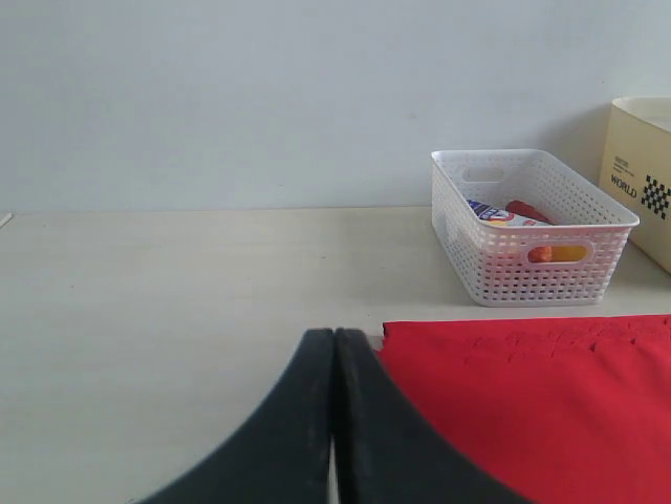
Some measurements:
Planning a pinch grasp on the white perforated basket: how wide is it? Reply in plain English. Somewhere near 20.4 centimetres.
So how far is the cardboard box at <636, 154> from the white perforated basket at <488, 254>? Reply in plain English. roughly 25.5 centimetres
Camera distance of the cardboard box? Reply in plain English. That's 57.5 centimetres.
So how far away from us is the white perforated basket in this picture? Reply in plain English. Estimated at 45.4 centimetres.
